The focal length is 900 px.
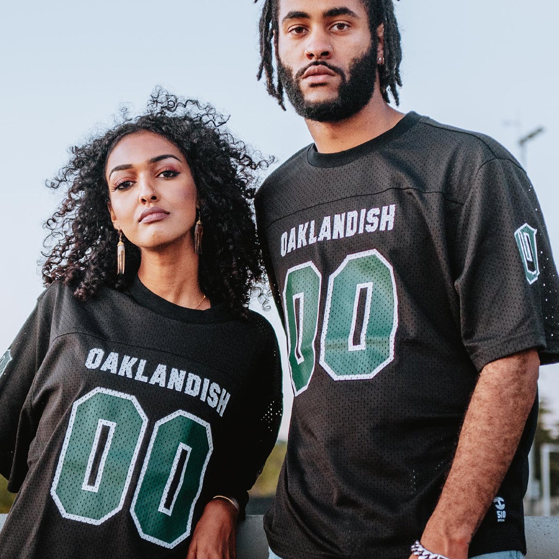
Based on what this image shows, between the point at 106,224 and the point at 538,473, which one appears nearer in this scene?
the point at 106,224

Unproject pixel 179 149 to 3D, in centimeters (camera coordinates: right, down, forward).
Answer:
(-28, -36, 250)

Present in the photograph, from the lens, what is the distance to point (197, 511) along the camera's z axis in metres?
2.11

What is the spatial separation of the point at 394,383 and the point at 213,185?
3.24 ft

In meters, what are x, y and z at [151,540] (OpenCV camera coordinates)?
(-0.29, 0.59, 2.00)

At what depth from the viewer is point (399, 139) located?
6.69 feet

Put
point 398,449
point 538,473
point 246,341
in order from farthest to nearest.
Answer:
point 538,473 → point 246,341 → point 398,449

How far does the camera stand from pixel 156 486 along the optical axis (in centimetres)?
203

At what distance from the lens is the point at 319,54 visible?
2093 mm

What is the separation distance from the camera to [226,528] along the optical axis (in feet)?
6.85

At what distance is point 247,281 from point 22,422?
0.70 meters

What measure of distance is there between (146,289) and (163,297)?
0.05 metres

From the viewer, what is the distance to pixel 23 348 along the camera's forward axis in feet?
7.36

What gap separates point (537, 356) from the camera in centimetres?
176

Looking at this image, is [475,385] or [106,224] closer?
[475,385]

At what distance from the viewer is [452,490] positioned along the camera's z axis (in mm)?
1699

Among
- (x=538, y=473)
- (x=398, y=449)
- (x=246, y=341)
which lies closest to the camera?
(x=398, y=449)

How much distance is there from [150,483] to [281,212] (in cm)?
71

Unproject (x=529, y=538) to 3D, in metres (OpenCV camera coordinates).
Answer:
(0.63, 0.65, 2.27)

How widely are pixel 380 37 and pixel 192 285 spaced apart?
791 mm

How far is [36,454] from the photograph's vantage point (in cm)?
208

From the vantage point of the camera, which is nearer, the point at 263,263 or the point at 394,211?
the point at 394,211

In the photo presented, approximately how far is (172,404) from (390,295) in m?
0.57
